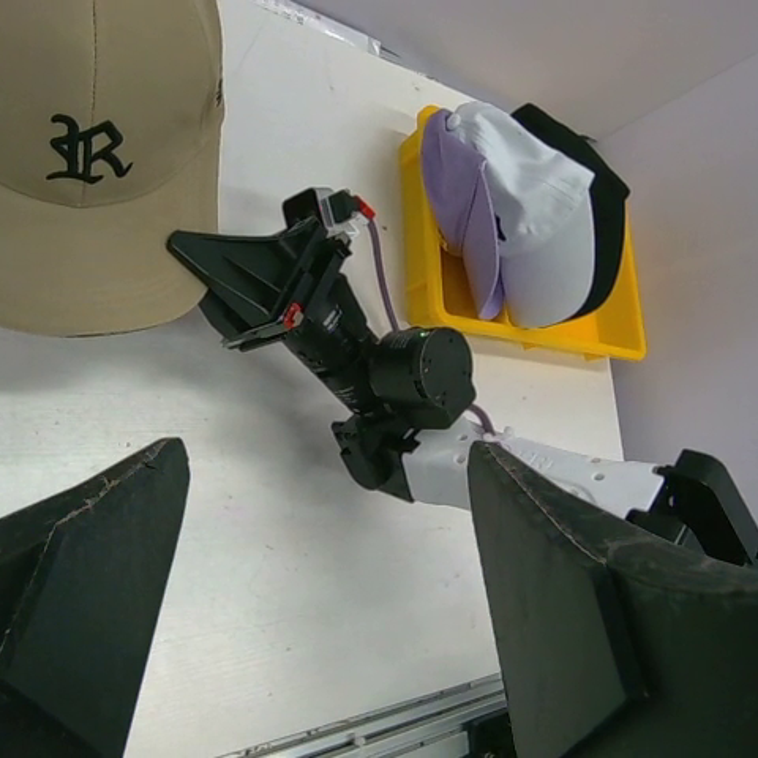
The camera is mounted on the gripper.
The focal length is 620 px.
Question: Must the jaws be moved left so they line up with the tan hat?
(1) Yes (2) No
Answer: (1) Yes

Question: Checking: how far is the tan hat from my camera right now?
(1) 49.7 centimetres (2) 79.3 centimetres (3) 31.1 centimetres (4) 126.7 centimetres
Answer: (3) 31.1 centimetres

